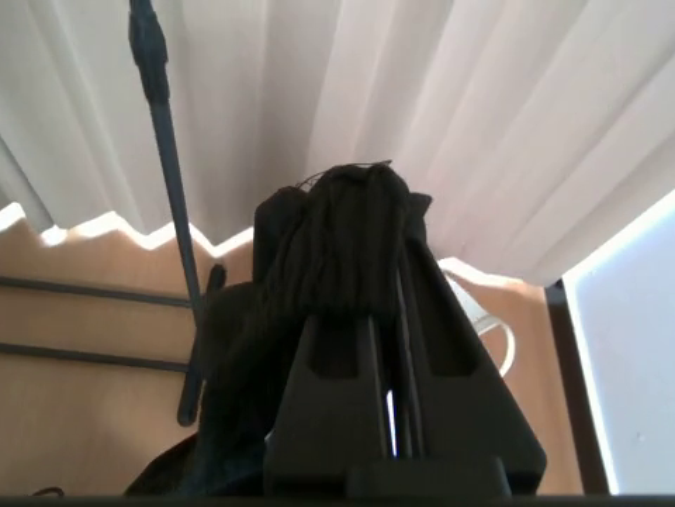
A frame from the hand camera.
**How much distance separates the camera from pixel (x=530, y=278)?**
~1341 mm

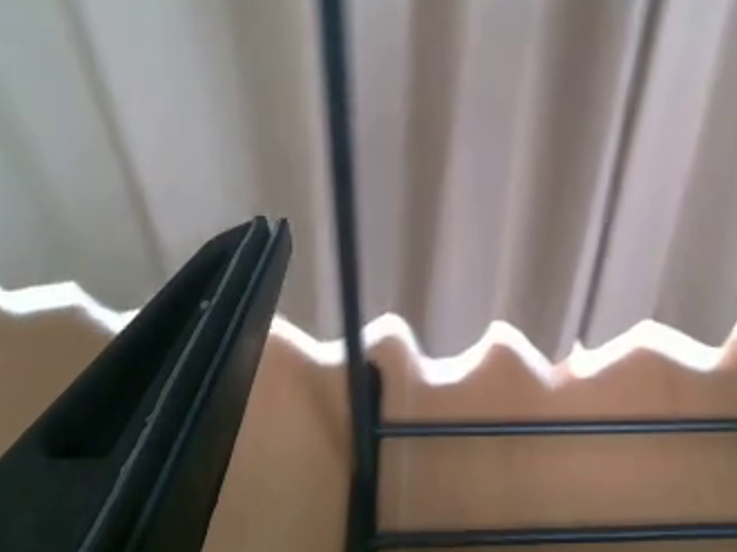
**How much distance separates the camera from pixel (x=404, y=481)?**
~999 mm

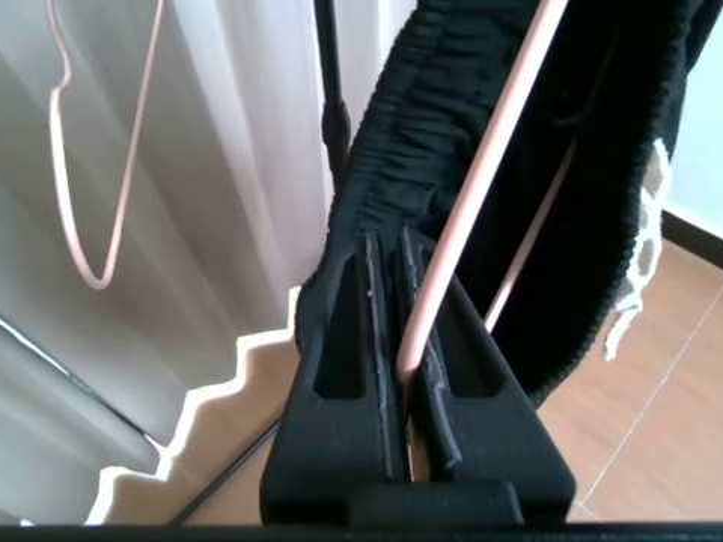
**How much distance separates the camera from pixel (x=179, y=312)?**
~956 mm

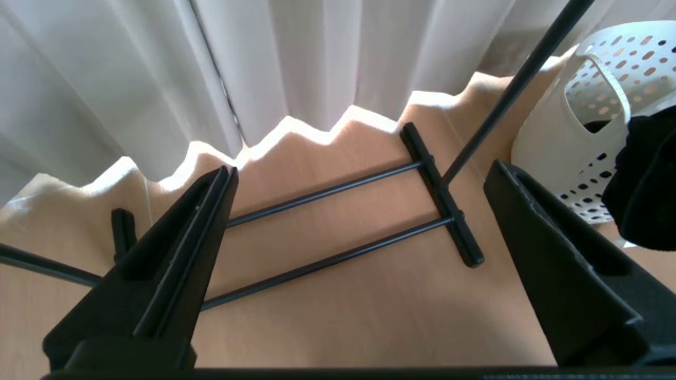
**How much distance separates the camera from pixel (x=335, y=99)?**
~845 mm

